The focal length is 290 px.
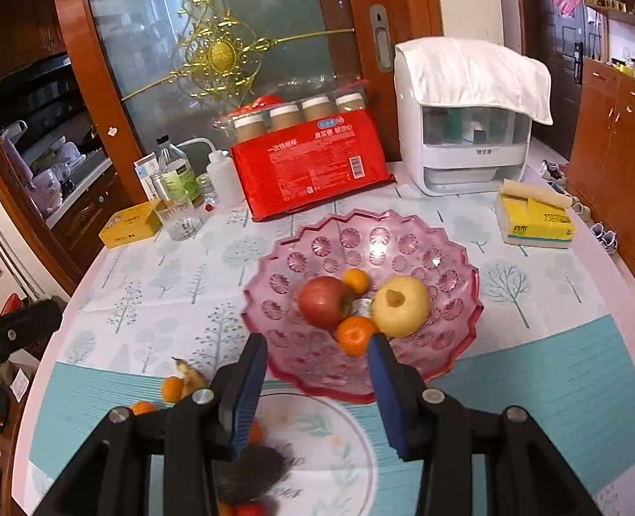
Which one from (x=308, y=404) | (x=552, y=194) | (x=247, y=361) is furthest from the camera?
(x=552, y=194)

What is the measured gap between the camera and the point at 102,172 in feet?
4.450

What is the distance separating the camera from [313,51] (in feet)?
1.756

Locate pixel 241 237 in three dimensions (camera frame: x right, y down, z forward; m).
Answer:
(-0.145, -0.039, 0.546)

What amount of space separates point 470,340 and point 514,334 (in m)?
0.122

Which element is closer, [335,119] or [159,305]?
[159,305]

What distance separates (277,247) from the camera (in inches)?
15.72

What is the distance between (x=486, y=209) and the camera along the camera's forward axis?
1.586ft

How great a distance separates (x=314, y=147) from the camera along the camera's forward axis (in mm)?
511

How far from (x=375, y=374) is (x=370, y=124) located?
0.524 meters

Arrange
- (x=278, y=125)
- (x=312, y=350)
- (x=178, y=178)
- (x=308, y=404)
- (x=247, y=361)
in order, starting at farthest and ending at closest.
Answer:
1. (x=178, y=178)
2. (x=278, y=125)
3. (x=312, y=350)
4. (x=308, y=404)
5. (x=247, y=361)

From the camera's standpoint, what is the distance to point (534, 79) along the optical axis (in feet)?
1.103

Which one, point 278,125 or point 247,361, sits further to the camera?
point 278,125

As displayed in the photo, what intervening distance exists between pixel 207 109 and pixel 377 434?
73.5cm

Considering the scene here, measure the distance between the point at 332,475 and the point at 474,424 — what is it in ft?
0.799

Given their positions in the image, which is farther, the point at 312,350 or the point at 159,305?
the point at 159,305

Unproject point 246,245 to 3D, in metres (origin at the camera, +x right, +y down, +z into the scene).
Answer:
(-0.131, -0.023, 0.527)

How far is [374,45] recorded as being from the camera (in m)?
0.497

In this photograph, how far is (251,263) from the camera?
48.8 cm

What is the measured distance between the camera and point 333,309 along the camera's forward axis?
12.97 inches

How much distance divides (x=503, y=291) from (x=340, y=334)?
0.244 meters

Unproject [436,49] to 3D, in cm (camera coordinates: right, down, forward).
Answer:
(19.2, -34.0, 35.6)

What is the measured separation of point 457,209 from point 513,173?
16.3 cm
